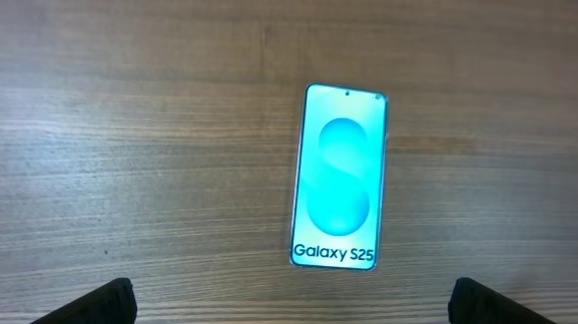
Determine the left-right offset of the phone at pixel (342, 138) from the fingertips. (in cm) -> 3.8 right
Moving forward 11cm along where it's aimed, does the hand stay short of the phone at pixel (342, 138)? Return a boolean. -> true
